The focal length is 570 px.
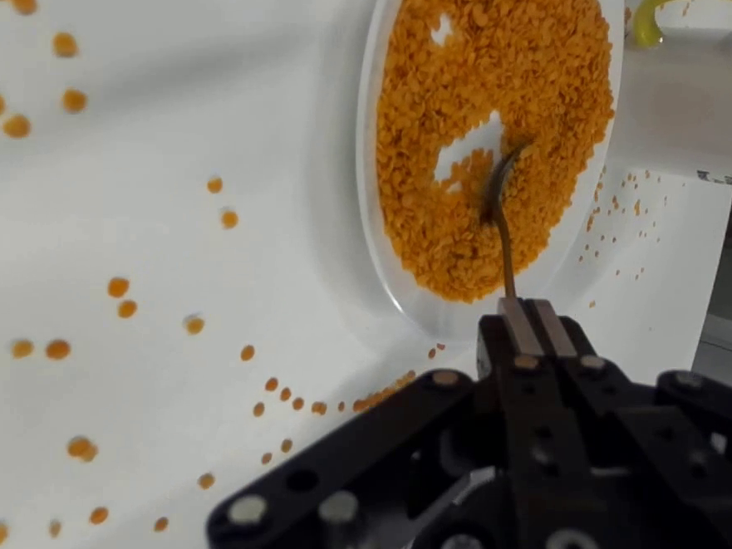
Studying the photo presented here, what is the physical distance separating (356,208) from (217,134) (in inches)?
2.22

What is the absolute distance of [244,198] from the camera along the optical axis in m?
0.155

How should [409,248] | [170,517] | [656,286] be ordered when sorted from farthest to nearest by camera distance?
[656,286]
[409,248]
[170,517]

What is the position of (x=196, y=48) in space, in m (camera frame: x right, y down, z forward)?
(-0.039, -0.052, 0.134)

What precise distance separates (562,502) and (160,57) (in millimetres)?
119

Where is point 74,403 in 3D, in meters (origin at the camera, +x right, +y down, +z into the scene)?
(-0.067, 0.030, 0.138)

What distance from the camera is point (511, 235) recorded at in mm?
246

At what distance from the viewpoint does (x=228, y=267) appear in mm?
158

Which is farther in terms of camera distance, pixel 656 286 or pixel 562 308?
pixel 656 286

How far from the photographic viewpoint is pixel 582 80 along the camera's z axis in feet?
0.818

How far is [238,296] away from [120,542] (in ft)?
0.236

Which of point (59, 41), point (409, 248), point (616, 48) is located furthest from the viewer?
point (616, 48)

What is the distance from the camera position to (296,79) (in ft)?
0.512

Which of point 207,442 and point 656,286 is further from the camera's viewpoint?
point 656,286

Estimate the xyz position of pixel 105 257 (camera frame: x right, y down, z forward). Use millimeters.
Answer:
(-58, -4, 133)

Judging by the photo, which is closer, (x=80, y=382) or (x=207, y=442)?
(x=80, y=382)

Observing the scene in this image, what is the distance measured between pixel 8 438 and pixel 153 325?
1.45 inches

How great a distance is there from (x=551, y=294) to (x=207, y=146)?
0.791 ft

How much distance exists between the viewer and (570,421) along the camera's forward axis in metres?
0.097

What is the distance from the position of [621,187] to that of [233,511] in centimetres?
35.1

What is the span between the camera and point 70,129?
12.0 cm

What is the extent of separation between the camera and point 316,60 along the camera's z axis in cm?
15.9

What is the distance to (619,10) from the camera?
9.84 inches
